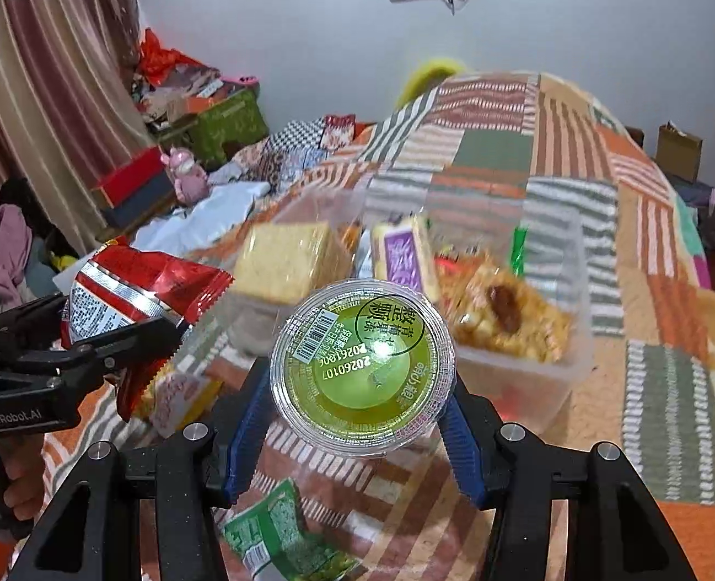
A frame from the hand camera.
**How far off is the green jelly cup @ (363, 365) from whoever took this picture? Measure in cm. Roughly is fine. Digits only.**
10

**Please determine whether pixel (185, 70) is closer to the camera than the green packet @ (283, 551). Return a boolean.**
false

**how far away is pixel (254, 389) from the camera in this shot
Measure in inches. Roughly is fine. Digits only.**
4

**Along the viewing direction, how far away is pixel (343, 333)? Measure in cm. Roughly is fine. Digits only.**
11

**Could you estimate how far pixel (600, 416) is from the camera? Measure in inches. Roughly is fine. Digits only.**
7

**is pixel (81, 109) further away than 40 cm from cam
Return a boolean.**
true

